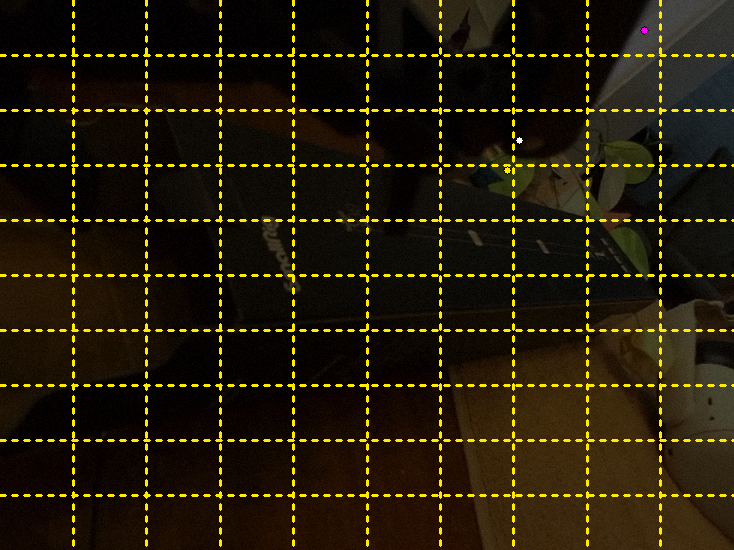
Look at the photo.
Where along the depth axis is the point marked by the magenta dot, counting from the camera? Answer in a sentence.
The point marked by the magenta dot sits about 160.5 cm away.

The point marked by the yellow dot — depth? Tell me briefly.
Approximately 54.0 cm.

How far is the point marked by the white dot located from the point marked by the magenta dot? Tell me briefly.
approx 180.1 cm

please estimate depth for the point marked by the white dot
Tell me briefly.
Depth: 10.7 cm.

